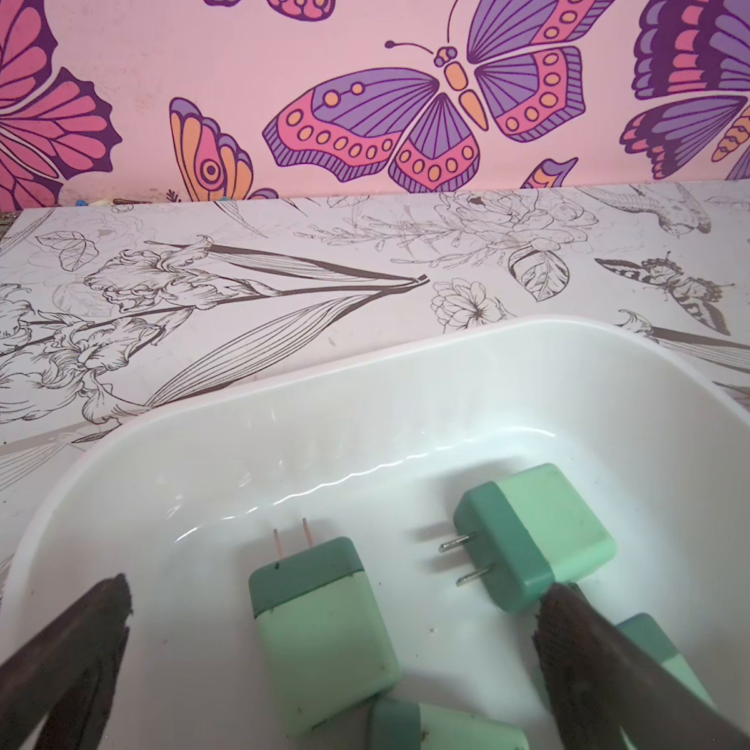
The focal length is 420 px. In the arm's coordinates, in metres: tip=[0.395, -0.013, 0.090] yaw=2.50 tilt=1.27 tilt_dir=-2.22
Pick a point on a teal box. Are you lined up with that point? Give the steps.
Teal box: pixel (318, 620)
Where the gripper would land, going straight down: (333, 670)
Error right in the picture ≈ -0.005 m
Error up in the picture ≈ 0.014 m
Picture right, in the arm's axes = (cos(yaw), sin(yaw)) = (cos(2.50), sin(2.50)) = (-0.801, 0.598)
Picture up, in the arm's axes = (-sin(yaw), cos(yaw)) = (-0.598, -0.801)
Move = error right * picture right + error up * picture up = -0.005 * (-0.801, 0.598) + 0.014 * (-0.598, -0.801) = (-0.004, -0.014) m
Target = tip + move = (0.395, -0.013) + (-0.004, -0.014) = (0.391, -0.027) m
Length of the move = sqrt((-0.004)^2 + (-0.014)^2) = 0.015 m
Lined up (within 0.02 m)? 0.015 < 0.02, so yes
